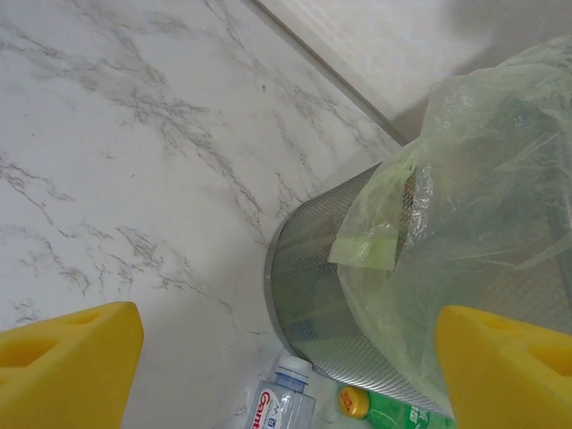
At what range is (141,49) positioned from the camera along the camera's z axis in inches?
14.18

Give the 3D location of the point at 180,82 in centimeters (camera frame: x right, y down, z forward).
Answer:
(-11.3, -14.0, 37.5)

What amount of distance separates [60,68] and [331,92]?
33.1 cm

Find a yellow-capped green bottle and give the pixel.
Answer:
(355,402)

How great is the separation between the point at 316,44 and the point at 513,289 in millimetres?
452

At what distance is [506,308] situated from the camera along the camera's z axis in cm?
14.5

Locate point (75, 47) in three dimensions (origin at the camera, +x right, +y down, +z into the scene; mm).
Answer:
(-196, -155, 325)

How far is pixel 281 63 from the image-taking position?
0.46 m

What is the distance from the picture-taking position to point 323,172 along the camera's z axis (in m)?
0.46

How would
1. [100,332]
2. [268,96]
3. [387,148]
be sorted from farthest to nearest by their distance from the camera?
[387,148]
[268,96]
[100,332]

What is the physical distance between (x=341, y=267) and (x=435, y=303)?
3.01 inches

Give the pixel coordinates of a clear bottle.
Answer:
[286,402]

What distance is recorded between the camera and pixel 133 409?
281 millimetres

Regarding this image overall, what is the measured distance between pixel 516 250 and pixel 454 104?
0.226ft

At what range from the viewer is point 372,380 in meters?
0.27

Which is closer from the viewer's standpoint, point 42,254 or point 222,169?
point 42,254

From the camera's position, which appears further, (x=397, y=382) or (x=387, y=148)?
(x=387, y=148)

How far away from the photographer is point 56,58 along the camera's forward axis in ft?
1.03

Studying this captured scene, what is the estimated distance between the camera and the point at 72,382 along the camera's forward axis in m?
0.07
